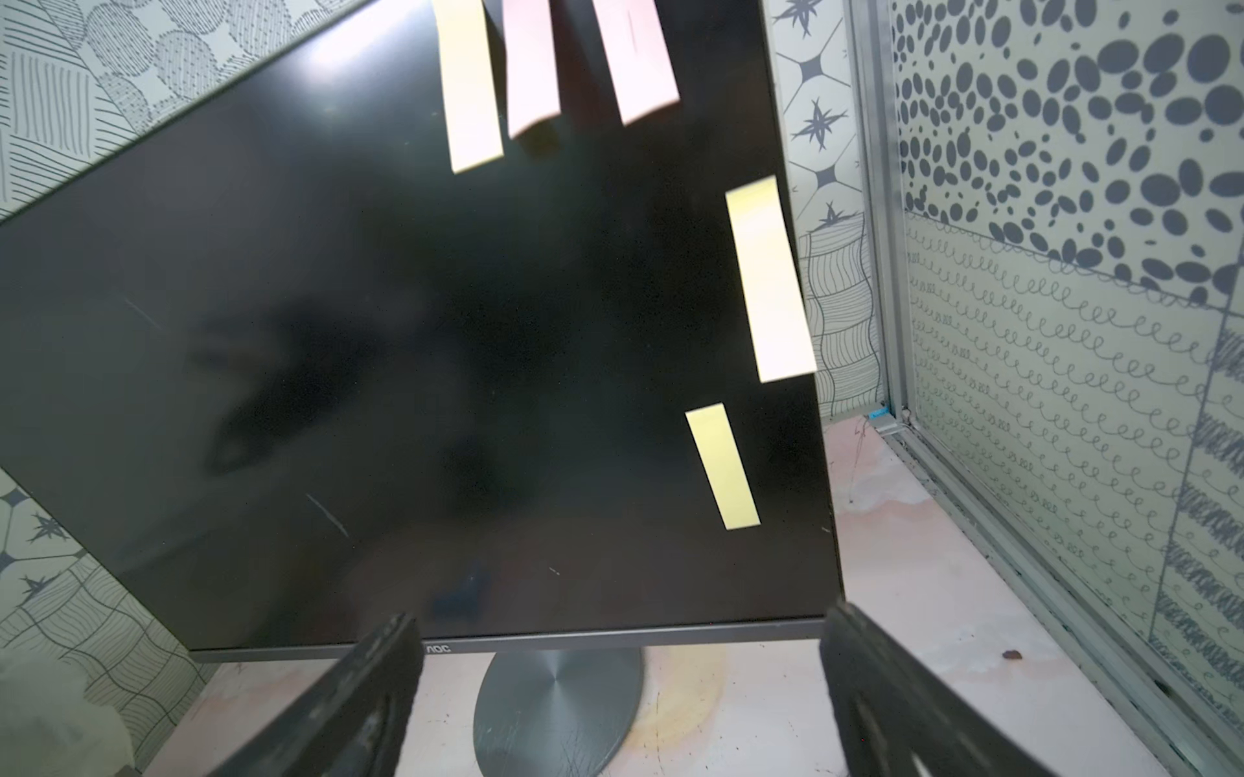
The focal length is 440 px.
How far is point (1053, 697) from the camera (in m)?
0.33
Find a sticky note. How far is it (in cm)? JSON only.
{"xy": [762, 247], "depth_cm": 17.2}
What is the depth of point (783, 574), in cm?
25.7
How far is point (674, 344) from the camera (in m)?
0.20
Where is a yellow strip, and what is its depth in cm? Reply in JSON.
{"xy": [473, 125], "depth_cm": 15.0}
